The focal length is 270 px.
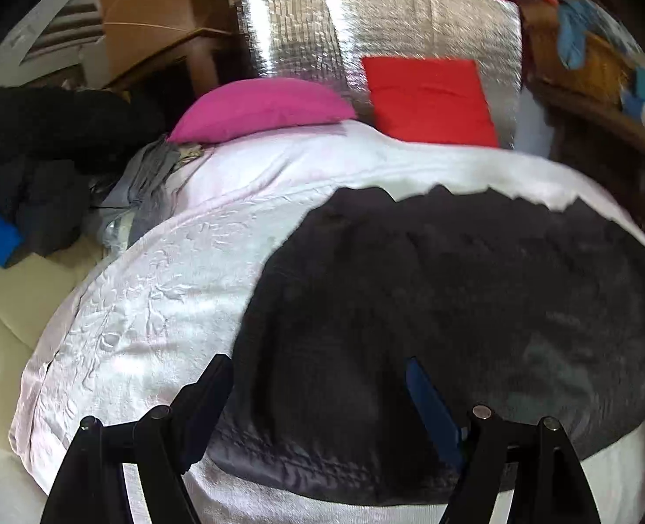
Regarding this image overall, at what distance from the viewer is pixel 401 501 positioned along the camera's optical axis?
3.39 inches

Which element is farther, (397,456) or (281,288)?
(281,288)

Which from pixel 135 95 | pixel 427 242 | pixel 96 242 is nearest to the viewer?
pixel 427 242

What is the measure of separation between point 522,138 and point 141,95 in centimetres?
134.6

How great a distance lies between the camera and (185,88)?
2.055 feet

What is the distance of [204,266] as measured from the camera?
33.1cm

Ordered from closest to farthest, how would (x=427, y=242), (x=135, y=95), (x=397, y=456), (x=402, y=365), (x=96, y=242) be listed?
(x=397, y=456) → (x=402, y=365) → (x=427, y=242) → (x=96, y=242) → (x=135, y=95)

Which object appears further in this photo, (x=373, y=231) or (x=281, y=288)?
(x=373, y=231)

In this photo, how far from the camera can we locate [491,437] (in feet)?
0.175

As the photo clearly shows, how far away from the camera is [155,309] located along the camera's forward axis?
282 millimetres

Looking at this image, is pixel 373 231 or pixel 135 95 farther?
pixel 135 95

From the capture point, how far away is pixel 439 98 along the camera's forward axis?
655 millimetres

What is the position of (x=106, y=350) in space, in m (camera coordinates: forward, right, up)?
(0.243, -0.271, -0.104)

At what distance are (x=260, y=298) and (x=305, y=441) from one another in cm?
10.5

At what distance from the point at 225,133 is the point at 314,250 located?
444mm

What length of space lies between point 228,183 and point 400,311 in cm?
47.5

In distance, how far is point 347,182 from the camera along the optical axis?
1.547 feet

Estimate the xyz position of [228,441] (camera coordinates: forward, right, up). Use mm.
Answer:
(114, -50, -95)

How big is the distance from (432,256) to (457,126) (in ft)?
2.206

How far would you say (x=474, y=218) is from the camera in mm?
259

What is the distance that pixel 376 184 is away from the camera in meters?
0.448

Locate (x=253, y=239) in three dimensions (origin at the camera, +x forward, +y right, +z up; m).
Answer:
(0.360, -0.095, 0.032)

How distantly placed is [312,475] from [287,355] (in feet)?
0.232
